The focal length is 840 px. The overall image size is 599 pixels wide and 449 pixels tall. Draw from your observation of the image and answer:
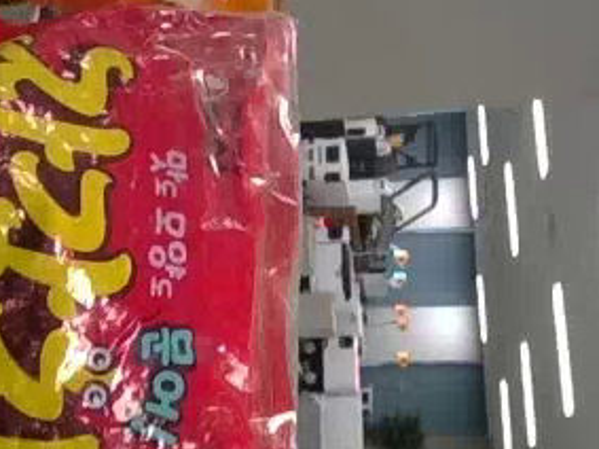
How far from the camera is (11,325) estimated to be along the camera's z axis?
19.1 centimetres

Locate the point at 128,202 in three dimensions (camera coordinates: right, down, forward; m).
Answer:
(-0.044, -0.006, 0.210)

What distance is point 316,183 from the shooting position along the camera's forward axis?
8.31m

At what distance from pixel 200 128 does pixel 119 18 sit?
0.04 metres

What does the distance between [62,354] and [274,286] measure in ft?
0.20

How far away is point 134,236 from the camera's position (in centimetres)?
20.8

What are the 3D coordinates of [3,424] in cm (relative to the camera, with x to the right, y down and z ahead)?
(-7.0, 4.7, 18.8)

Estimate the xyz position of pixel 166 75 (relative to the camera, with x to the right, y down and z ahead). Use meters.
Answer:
(-0.037, -0.041, 0.230)

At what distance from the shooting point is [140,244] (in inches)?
8.19

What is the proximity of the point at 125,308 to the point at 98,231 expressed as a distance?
2.0 centimetres

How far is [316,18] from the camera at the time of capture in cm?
200.5

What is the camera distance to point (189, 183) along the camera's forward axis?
0.714 ft

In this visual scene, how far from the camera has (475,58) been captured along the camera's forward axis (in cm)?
210.1

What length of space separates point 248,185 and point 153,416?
0.217ft

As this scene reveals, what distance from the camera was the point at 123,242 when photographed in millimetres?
206

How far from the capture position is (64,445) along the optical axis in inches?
7.55

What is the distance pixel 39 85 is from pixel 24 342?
0.07m

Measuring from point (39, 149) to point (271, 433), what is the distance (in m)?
0.10
